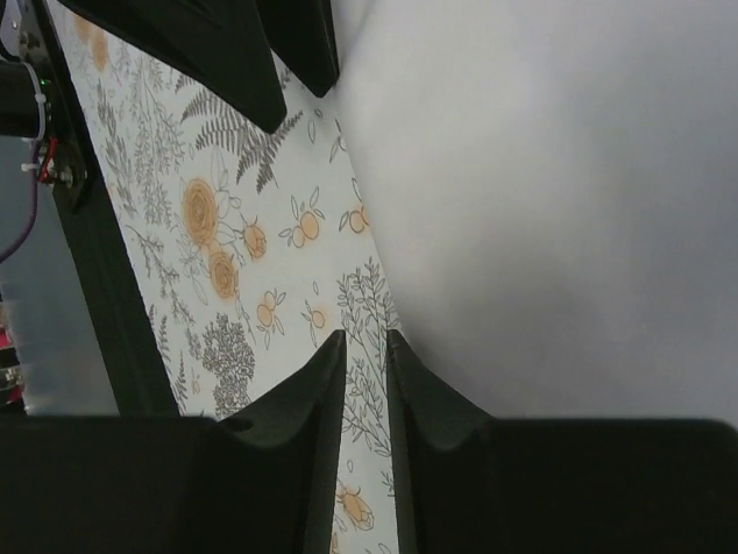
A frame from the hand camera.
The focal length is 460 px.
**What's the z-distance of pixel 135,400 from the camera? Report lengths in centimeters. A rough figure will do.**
38 centimeters

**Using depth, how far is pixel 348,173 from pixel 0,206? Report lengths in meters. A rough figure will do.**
0.67 meters

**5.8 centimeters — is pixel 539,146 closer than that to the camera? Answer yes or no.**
no

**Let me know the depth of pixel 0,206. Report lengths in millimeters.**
631 millimeters

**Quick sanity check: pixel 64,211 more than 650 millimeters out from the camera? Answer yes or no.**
no

